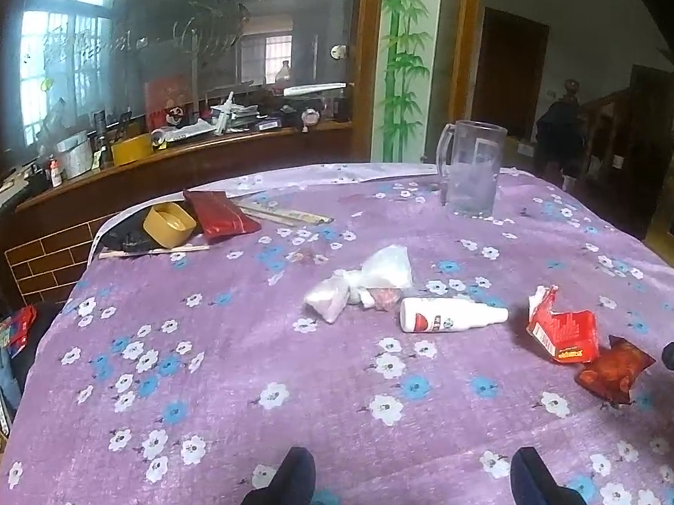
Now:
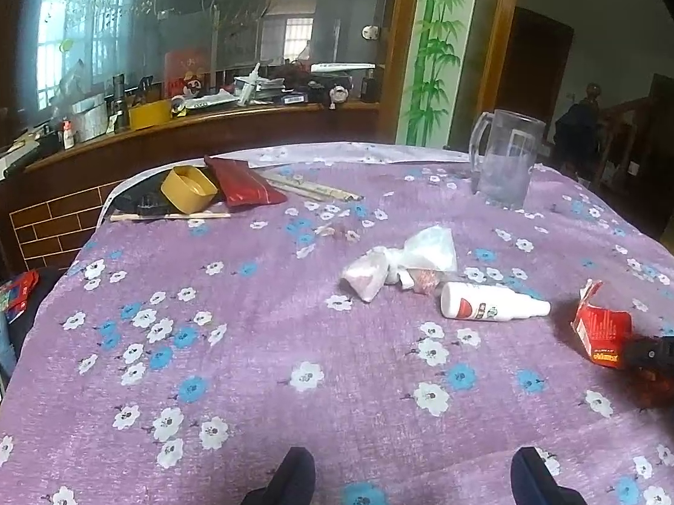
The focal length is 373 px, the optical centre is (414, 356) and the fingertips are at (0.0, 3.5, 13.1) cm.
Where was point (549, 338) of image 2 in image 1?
[507, 344]
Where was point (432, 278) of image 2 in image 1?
[391, 295]
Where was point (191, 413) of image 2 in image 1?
[174, 434]
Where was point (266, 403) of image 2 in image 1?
[238, 422]
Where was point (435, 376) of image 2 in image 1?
[391, 389]
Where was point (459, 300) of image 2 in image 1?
[414, 314]
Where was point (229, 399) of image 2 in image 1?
[205, 420]
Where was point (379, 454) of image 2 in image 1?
[335, 462]
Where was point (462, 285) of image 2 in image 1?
[418, 300]
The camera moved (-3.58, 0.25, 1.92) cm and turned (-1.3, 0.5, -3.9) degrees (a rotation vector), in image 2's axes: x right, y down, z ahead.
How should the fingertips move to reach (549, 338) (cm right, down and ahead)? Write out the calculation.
In image 1: (507, 344)
Lens distortion: too large to triangulate
Estimated depth ≈ 31.0 cm
Right of the camera ≈ 11.8 cm
Down from the camera ≈ -1.6 cm
Offset = (right, down, depth) - fingertips = (11.8, -1.6, 31.0) - (0.0, 3.5, 13.1) = (11.8, -5.1, 17.9) cm
Between the fingers? no
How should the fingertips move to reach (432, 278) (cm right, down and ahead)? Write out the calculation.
In image 1: (391, 295)
Lens distortion: small
With the camera's turn undone = (391, 295) rotated by (1.3, -0.5, 3.9) degrees = (392, 285)
Shift in x = 392 - 432 = -40 px
Pixels from centre = 392 - 414 = -22 px
Depth = (focal length × move right - pixels from centre × move ahead) / shift = (373 × (-3.58) - (-22) × 1.92) / (-40) = (-1335.34 - (-42.24)) / (-40) = -1293.1 / (-40) = 32.3 cm
Right of the camera ≈ 1.6 cm
Down from the camera ≈ -7.0 cm
Offset = (right, down, depth) - fingertips = (1.6, -7.0, 32.3) - (0.0, 3.5, 13.1) = (1.6, -10.5, 19.2) cm
Between the fingers? no
